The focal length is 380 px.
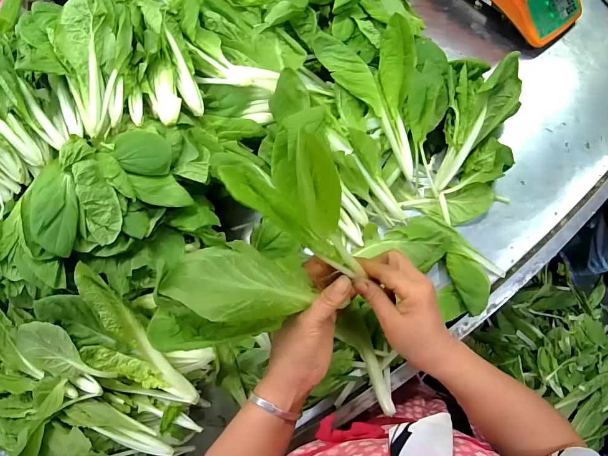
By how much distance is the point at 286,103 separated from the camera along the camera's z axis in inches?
17.26

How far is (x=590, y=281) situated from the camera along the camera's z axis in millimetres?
1146

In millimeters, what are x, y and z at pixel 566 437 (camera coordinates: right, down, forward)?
(267, 199, 272)

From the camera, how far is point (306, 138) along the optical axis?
268 mm

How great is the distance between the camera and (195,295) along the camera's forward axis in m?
0.28

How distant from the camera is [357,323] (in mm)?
426

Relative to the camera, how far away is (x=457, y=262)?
0.45m

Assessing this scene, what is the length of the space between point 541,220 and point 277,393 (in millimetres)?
414

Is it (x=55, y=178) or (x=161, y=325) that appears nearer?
(x=161, y=325)

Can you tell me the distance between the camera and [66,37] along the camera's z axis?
0.35 meters

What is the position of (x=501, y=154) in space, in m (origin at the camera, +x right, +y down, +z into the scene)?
(0.267, -0.105, 0.465)

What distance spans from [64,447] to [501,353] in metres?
0.74

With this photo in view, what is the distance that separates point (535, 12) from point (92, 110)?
68.6 centimetres

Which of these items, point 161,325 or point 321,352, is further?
point 321,352

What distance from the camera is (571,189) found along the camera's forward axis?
46.6 centimetres

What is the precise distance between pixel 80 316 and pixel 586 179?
2.319 ft

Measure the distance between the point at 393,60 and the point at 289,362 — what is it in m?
0.39

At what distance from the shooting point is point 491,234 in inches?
18.39

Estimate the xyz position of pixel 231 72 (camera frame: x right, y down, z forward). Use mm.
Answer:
(-89, -199, 453)

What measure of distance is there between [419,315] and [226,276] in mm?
176
